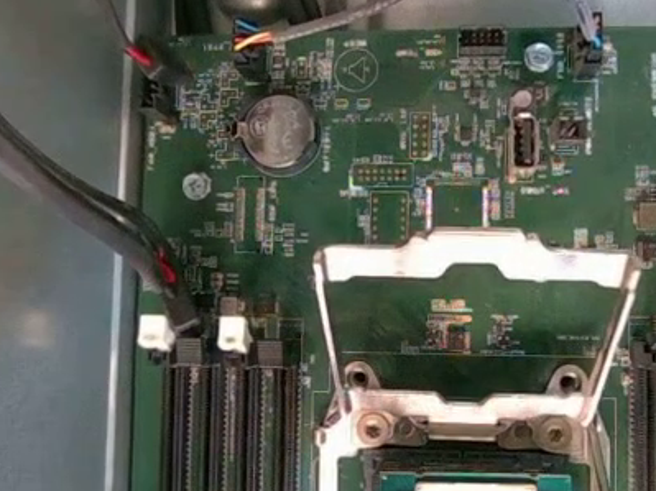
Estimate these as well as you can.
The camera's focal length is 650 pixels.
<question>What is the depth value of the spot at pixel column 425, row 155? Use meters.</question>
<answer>0.17</answer>
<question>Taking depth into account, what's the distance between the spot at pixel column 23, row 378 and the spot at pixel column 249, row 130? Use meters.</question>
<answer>0.08</answer>
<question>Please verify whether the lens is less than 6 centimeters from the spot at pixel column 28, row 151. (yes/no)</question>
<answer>No</answer>
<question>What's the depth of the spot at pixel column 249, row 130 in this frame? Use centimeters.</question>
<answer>17</answer>
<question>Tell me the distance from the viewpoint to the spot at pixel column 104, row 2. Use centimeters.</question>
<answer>17</answer>
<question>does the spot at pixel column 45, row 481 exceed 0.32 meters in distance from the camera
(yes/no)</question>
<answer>No</answer>
